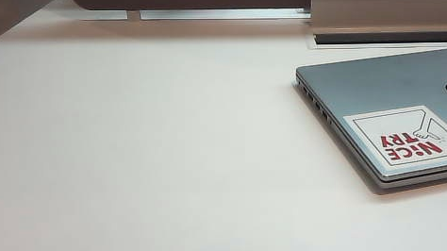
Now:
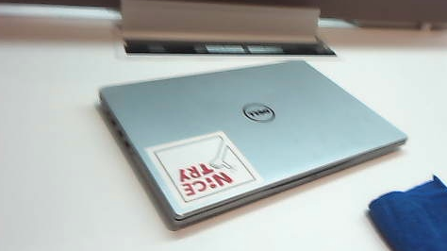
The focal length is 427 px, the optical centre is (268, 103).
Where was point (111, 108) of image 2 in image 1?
[308, 84]
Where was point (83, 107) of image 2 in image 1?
[280, 86]
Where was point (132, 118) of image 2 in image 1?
[329, 91]
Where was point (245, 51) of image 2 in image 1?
[440, 39]
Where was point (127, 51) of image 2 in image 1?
[318, 43]
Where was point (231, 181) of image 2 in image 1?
[440, 151]
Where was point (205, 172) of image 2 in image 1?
[409, 140]
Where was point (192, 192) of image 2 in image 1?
[397, 157]
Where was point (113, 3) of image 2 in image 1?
[303, 2]
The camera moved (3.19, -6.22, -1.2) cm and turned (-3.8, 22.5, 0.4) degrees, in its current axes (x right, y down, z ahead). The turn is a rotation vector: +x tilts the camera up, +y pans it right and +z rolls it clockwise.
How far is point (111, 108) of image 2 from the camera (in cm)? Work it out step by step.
In image 1: (308, 84)
Lens distortion: small
Corrected for the turn = (308, 84) rotated by (3.8, -22.5, -0.4) degrees = (136, 54)
Parallax in y = 54 - 108 = -54 px
Pixels from centre = 54 - 103 = -49 px
Depth = (focal length × move down - pixels from centre × move ahead) / parallax = (427 × (-6.22) - (-49) × (-1.2)) / (-54) = (-2655.94 - 58.8) / (-54) = -2714.74 / (-54) = 50.3 cm
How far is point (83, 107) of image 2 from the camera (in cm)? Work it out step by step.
In image 1: (280, 86)
Lens distortion: small
Corrected for the turn = (280, 86) rotated by (3.8, -22.5, -0.4) degrees = (104, 55)
Parallax in y = 55 - 107 = -52 px
Pixels from centre = 55 - 103 = -48 px
Depth = (focal length × move down - pixels from centre × move ahead) / parallax = (427 × (-6.22) - (-48) × (-1.2)) / (-52) = (-2655.94 - 57.6) / (-52) = -2713.54 / (-52) = 52.2 cm
